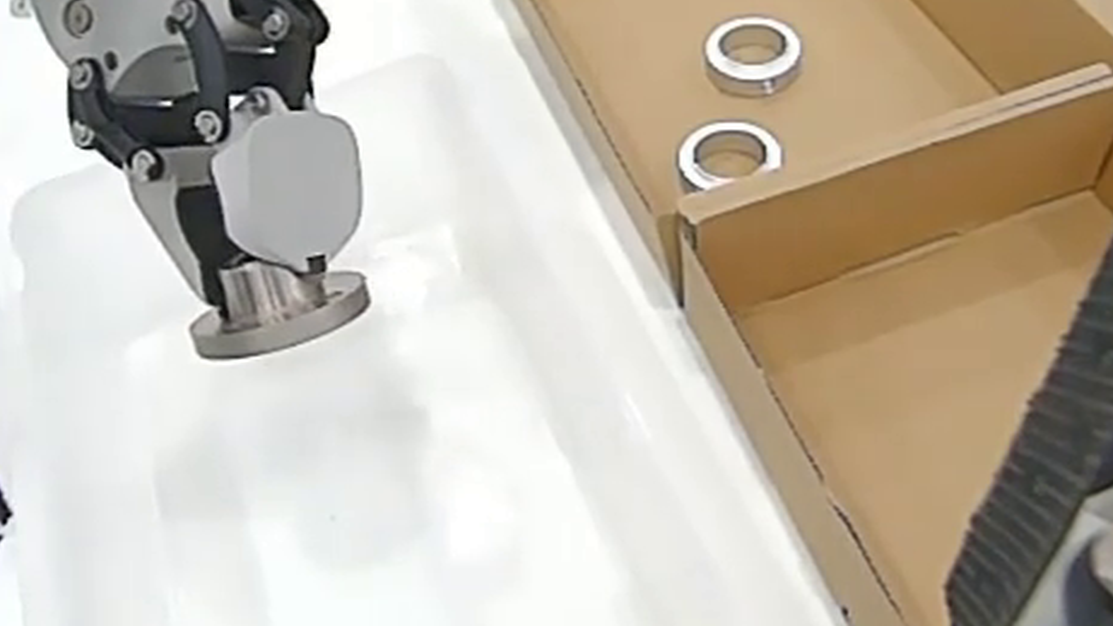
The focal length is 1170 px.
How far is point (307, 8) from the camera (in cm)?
34.3
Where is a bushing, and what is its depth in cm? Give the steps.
Pixel: (280, 309)
Edges: (190, 325), (363, 282)
Apparent size = sqrt((363 - 190)^2 + (325 - 282)^2) = 178 px
True size ≈ 5.5 cm
Distance from the camera = focal length * true size / apparent size = 1170 * 5.5 / 178 = 36.2 cm
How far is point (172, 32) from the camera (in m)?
0.339
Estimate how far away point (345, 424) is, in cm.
50.5
